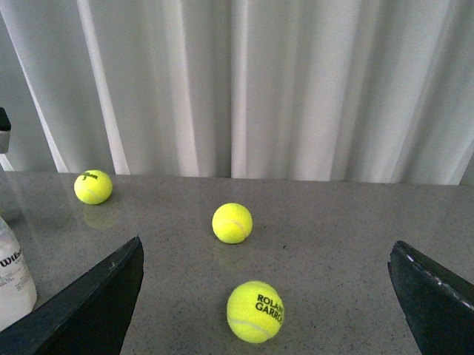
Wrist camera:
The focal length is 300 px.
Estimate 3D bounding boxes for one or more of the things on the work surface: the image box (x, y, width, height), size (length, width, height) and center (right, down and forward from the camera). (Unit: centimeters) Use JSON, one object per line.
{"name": "yellow tennis ball", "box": [227, 281, 57, 62], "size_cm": [6.2, 5.3, 6.3], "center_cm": [2.1, 16.8, 34.6]}

